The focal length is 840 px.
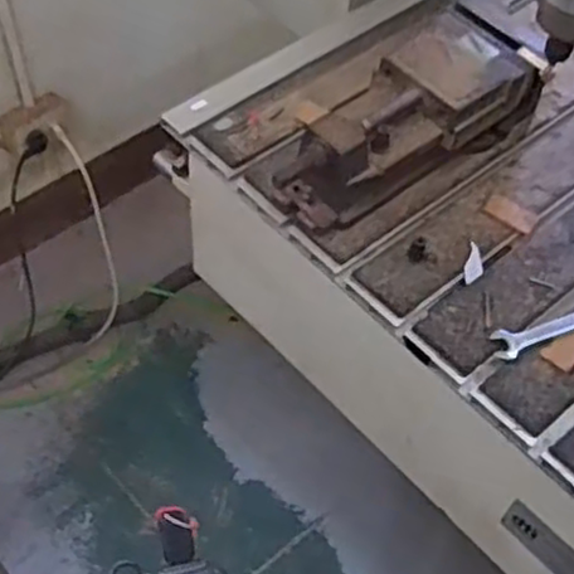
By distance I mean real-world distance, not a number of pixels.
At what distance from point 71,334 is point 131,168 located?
15.52 inches

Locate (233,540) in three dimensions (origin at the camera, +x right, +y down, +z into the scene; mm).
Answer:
(-103, 486, 1550)

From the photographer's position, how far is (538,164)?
3.720 ft

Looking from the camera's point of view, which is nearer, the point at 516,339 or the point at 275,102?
the point at 516,339

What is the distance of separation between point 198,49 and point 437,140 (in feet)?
2.973

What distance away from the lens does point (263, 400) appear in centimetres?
173.5

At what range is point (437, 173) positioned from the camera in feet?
3.599

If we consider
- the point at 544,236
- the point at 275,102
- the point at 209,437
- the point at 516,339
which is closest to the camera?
the point at 516,339

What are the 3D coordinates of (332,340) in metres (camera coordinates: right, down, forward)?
(0.065, 0.080, 1.204)

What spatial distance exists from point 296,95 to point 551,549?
676 millimetres

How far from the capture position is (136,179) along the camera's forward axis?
190.0 centimetres

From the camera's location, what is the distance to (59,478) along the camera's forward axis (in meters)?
1.632

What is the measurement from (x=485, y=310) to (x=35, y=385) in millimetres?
1070

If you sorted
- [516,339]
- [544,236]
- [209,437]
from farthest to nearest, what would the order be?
[209,437], [544,236], [516,339]

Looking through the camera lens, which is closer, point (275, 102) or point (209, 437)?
point (275, 102)

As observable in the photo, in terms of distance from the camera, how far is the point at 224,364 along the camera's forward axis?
5.856ft

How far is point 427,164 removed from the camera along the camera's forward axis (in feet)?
3.554

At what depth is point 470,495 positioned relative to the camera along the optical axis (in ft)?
3.544

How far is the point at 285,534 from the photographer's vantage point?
1.576 m

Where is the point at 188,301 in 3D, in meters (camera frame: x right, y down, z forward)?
(-0.217, 0.036, 1.822)

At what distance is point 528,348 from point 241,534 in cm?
81.2

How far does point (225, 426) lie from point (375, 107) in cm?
86.2
